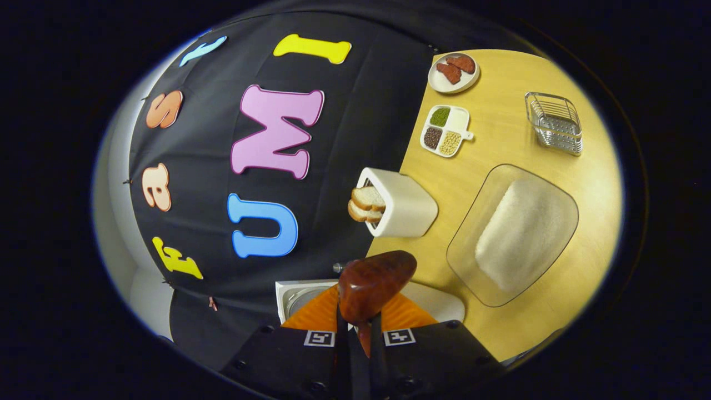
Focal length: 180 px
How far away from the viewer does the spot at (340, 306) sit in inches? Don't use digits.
Three inches.
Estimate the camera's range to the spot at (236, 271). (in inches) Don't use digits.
Twenty-six inches.
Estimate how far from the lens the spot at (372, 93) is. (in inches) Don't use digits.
Twenty-two inches.
